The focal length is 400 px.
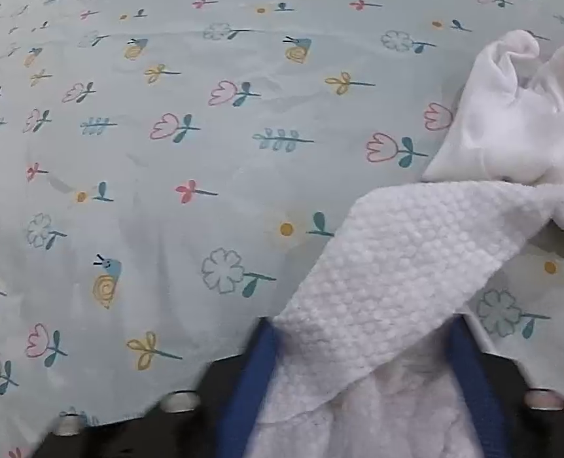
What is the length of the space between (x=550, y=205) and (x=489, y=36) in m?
0.12

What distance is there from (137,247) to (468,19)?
0.20 metres

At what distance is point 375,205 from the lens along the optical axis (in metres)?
0.12

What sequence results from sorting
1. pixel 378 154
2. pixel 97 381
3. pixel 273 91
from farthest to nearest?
pixel 273 91 → pixel 378 154 → pixel 97 381

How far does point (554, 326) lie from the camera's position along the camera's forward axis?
0.370ft

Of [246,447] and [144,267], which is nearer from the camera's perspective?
[246,447]

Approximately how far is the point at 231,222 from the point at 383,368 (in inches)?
2.92

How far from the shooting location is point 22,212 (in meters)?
0.17

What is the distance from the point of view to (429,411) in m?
0.11

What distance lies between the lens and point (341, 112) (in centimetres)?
16.3

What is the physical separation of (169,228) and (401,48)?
13.5 centimetres

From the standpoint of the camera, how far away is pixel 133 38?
0.690ft

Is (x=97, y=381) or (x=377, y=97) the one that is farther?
(x=377, y=97)

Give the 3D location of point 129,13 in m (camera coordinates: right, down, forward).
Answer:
(-0.107, -0.138, 0.225)

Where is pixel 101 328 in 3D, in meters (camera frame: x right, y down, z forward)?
(-0.070, 0.037, 0.139)

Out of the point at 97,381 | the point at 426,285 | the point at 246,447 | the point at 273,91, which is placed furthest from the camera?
the point at 273,91

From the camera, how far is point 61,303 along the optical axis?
0.15 metres

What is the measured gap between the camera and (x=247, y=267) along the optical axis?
0.461 feet

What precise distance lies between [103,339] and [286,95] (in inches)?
4.93

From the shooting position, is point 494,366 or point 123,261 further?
point 123,261

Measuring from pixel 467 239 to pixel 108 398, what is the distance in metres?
0.13

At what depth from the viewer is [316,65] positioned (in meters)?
0.18

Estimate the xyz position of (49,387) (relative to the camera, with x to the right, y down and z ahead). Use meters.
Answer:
(-0.095, 0.061, 0.132)
